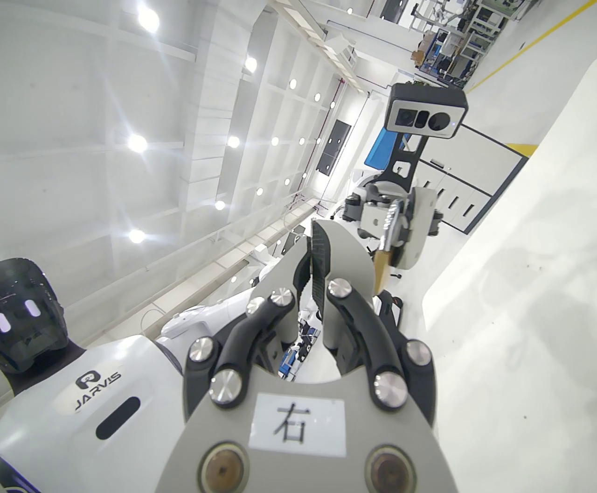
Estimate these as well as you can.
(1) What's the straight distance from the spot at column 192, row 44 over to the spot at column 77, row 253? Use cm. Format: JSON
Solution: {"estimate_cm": 350.2}
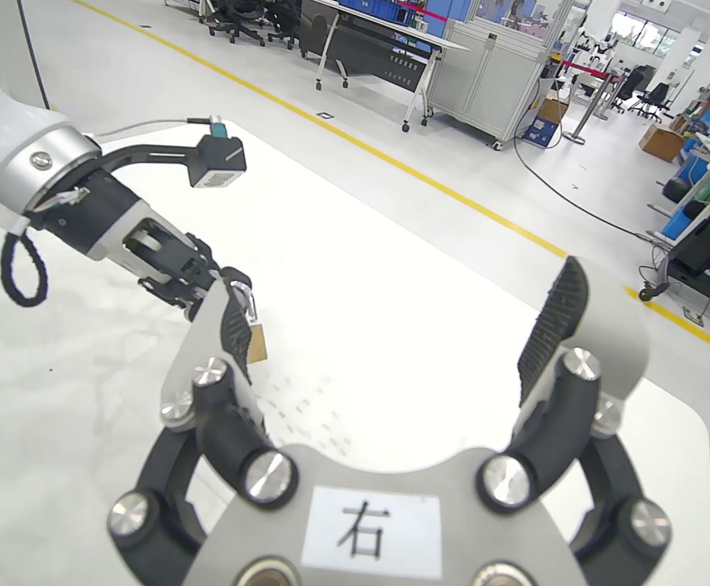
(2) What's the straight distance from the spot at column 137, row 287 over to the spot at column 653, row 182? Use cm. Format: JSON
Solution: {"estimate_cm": 540.9}
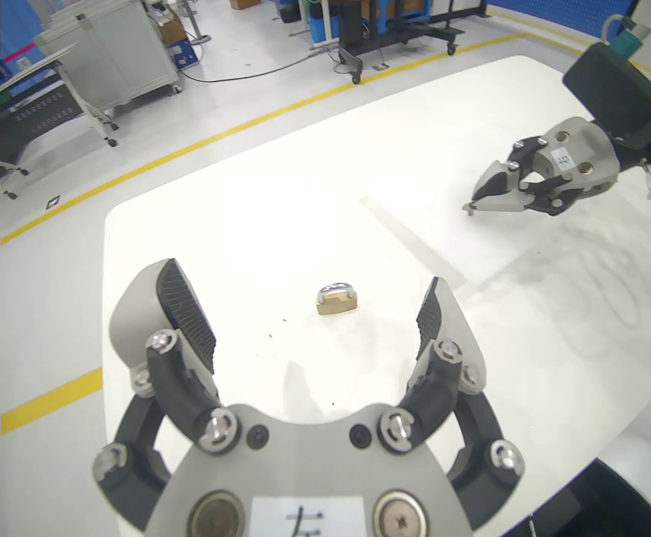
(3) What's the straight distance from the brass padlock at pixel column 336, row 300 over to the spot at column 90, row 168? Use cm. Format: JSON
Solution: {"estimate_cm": 294.9}
